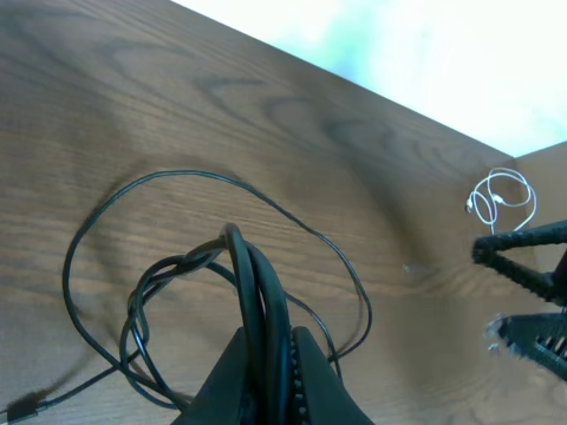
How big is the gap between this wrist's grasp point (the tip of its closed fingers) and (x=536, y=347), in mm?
169

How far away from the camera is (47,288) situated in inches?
12.20

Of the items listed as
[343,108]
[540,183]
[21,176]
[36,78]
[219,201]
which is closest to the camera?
[21,176]

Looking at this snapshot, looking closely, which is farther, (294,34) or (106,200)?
(294,34)

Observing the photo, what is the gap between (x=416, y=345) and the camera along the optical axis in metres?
0.586

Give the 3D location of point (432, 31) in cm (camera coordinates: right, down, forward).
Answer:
(20.9, -25.4, 53.9)

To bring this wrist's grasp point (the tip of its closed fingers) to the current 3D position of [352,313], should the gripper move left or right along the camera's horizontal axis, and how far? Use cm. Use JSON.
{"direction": "right", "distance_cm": 9.6}

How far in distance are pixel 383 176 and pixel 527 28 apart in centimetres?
28.5

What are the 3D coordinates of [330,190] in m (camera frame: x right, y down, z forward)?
(0.066, -0.031, 0.550)

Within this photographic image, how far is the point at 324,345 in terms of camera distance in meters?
0.477

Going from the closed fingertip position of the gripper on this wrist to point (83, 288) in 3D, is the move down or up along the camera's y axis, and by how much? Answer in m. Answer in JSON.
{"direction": "down", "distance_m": 0.032}

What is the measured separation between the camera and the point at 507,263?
0.870 feet

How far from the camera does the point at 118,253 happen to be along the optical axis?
35.2 cm

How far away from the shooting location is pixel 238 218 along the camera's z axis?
17.42 inches

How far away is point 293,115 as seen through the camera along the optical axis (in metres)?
0.539

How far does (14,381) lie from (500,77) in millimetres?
775

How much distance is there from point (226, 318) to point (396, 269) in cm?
30.6

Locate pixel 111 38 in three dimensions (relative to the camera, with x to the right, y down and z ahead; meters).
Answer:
(-0.181, -0.183, 0.397)

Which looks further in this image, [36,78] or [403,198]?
[403,198]

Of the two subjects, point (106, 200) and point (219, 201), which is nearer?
point (106, 200)

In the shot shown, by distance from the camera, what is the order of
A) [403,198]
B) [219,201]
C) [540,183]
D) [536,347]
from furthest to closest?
[540,183] > [403,198] > [219,201] > [536,347]

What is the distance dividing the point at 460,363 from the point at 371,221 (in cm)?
29.4

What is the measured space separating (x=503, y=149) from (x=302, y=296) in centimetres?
76.1

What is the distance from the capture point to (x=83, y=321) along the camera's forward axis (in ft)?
1.052

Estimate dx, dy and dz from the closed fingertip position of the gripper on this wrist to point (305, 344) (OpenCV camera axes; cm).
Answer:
(0.8, -0.6, -1.3)

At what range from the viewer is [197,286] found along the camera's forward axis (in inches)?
15.43

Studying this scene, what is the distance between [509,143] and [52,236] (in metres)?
0.970
